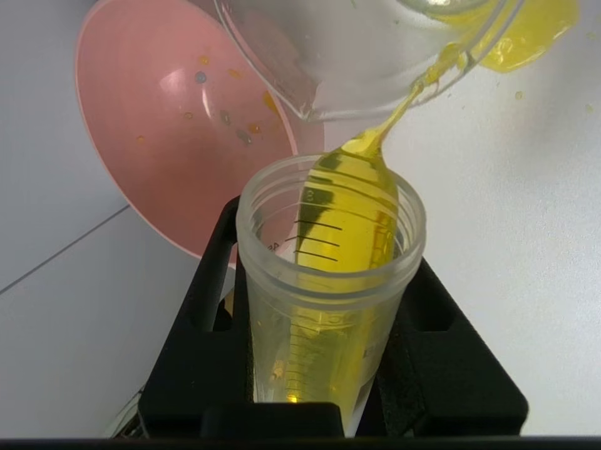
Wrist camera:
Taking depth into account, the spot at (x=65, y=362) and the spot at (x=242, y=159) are 347 millimetres apart.
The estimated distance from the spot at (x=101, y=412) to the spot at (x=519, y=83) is 661 millimetres.
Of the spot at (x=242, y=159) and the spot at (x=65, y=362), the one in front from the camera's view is the spot at (x=242, y=159).
